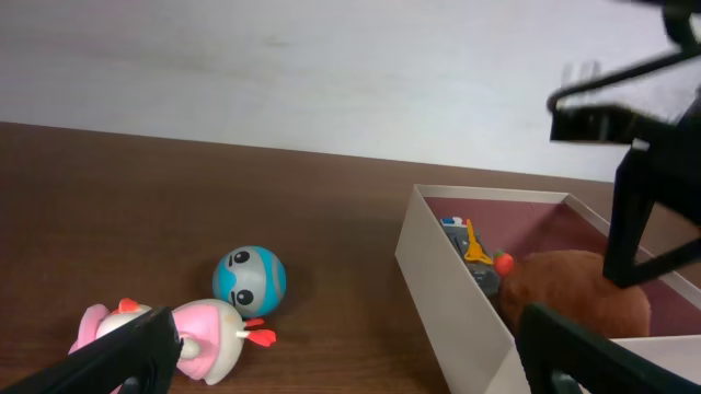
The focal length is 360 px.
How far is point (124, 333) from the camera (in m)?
0.075
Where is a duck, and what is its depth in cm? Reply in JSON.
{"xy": [208, 335], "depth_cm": 23.2}
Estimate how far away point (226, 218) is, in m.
0.420
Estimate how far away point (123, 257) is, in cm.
34.0
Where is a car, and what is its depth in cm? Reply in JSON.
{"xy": [471, 246], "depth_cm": 34.5}
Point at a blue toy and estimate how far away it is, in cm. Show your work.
Location: (251, 278)
Endpoints: (221, 259), (280, 300)
Span in the image = sqrt((280 - 221)**2 + (300 - 259)**2) = 72 px
Actual span ~ 5.7 cm
Distance from the camera = focal length * actual span / span in the image = 360 * 5.7 / 72 = 28.5 cm
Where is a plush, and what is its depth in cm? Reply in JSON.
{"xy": [570, 290], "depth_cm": 29.4}
